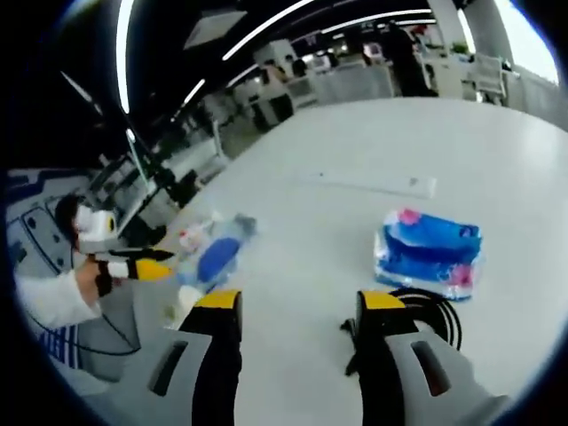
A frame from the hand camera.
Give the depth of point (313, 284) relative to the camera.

Roughly 23.3 centimeters.

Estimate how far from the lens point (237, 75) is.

Its depth is about 311.3 centimeters.

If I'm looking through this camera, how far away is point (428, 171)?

The camera is 28.1 centimeters from point (428, 171).

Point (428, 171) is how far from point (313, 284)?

Looks like 28.2 centimeters.

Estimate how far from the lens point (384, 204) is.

The depth is 27.8 centimeters.

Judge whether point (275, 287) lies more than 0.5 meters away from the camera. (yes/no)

No

